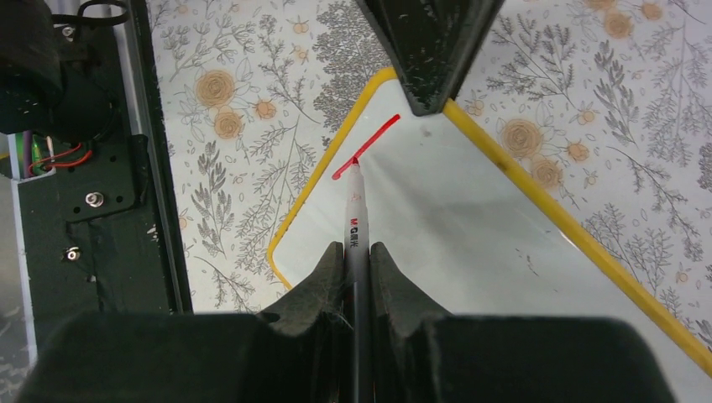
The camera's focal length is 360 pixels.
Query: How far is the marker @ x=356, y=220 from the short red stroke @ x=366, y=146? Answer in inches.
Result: 2.3
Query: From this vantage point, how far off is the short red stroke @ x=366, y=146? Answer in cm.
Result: 19.8
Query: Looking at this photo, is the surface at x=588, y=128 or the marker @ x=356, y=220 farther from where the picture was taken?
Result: surface at x=588, y=128
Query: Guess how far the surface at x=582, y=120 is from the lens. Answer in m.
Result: 0.351
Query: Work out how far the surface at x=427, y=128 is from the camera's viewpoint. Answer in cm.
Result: 17.0
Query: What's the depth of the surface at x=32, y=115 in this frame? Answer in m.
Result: 0.267
